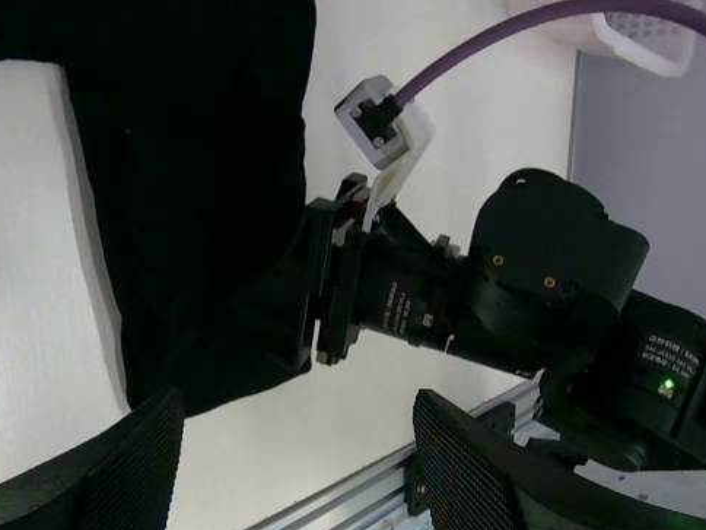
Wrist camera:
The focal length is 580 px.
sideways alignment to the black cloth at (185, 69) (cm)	left by 6.7
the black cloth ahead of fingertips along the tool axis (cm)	25.0
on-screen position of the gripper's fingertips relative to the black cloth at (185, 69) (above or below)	below
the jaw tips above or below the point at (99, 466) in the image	above
